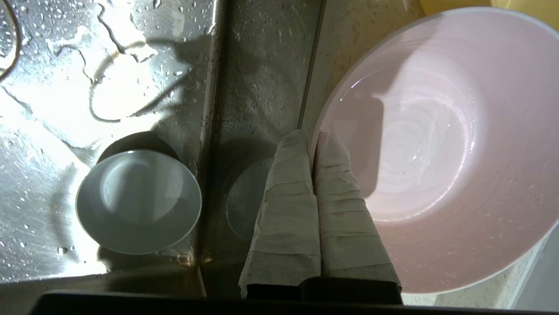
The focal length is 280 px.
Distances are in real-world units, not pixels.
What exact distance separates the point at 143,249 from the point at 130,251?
1.4cm

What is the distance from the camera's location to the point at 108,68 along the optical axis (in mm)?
291

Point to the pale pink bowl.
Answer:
[437,144]

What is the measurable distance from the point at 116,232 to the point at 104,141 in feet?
0.346

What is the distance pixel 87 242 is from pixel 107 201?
58 millimetres

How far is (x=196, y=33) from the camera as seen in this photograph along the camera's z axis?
0.308 metres

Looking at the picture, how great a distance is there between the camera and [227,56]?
324 millimetres

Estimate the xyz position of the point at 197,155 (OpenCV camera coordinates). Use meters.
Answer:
(-0.102, -0.004, 0.346)

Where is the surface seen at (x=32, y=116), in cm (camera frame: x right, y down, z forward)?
(-25.2, -4.3, 28.1)

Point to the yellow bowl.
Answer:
[454, 4]

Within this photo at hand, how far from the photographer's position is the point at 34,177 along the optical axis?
0.974ft

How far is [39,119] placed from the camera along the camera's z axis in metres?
0.284

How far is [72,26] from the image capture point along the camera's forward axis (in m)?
0.270

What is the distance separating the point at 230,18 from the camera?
30.9 cm

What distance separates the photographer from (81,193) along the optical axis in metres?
0.306

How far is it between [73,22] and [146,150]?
0.142 meters

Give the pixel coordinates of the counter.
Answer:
(350, 39)
